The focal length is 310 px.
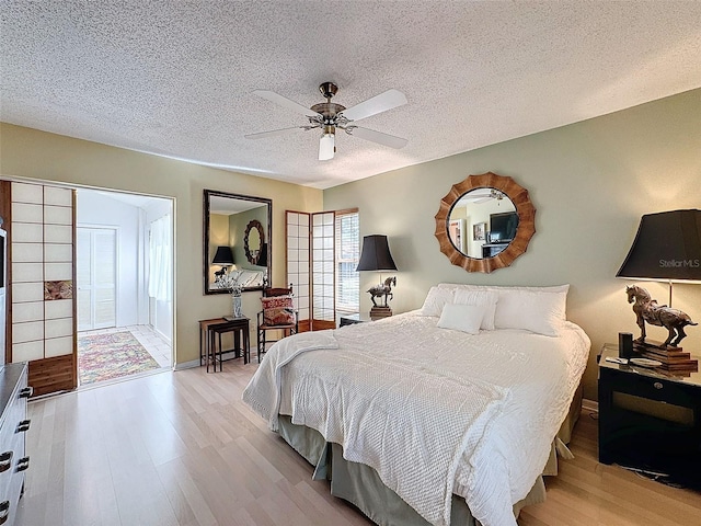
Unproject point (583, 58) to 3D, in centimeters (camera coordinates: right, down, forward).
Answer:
(149, -131, 200)

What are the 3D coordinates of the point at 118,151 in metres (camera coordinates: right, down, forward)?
(-2.63, -1.26, 3.56)

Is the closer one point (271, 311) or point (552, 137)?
point (552, 137)

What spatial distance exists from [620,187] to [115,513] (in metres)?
4.30

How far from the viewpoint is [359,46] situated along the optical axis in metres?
1.88

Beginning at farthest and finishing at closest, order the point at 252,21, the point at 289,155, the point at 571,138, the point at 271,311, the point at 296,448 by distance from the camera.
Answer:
the point at 271,311, the point at 289,155, the point at 571,138, the point at 296,448, the point at 252,21

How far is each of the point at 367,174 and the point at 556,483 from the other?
4043 millimetres

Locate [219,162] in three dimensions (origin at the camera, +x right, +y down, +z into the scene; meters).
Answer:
(-1.72, -1.32, 4.12)

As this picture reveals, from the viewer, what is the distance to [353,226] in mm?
5129

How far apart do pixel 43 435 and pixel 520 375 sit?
3.55m

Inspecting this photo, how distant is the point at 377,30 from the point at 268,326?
369 cm

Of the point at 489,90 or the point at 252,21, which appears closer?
the point at 252,21

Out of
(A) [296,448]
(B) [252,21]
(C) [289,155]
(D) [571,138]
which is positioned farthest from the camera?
(C) [289,155]

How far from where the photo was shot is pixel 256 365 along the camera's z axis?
4219 mm

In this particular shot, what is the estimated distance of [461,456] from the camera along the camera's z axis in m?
1.25

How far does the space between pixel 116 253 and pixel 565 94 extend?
779cm

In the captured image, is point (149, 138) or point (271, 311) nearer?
point (149, 138)

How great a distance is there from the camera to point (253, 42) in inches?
72.2

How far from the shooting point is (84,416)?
2801mm

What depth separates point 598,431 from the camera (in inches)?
91.6

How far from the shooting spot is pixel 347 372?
74.0 inches

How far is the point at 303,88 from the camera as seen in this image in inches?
91.4

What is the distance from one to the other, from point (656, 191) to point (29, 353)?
602cm
